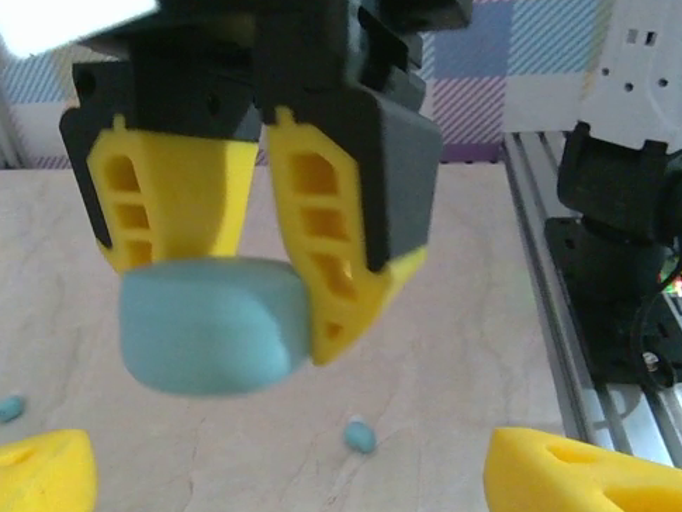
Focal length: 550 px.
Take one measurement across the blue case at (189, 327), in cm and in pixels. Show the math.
Physical size: about 4.1 cm
Endpoints: (120, 327), (310, 327)
Apparent size = 310 - 120 = 190 px
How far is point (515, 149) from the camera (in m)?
0.672
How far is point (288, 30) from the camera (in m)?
0.104
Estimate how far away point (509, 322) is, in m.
0.439
